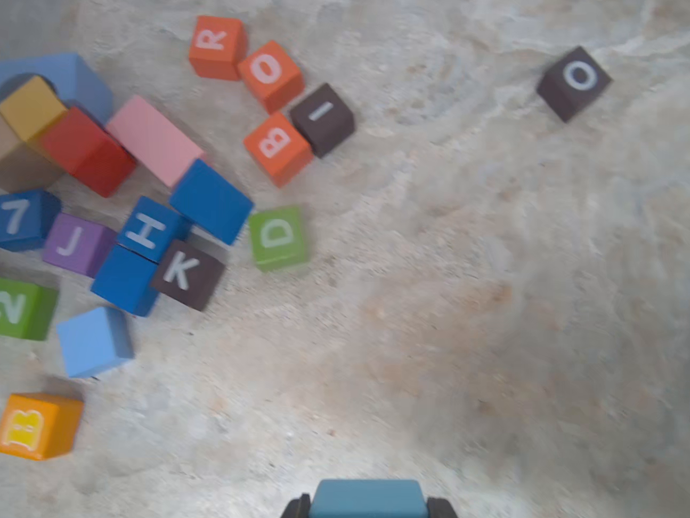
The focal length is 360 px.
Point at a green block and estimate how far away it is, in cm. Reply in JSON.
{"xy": [275, 228], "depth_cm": 21.4}
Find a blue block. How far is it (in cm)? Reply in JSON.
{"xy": [208, 201], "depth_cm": 21.0}
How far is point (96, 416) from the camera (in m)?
0.216
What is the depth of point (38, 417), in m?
0.198
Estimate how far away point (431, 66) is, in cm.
24.5
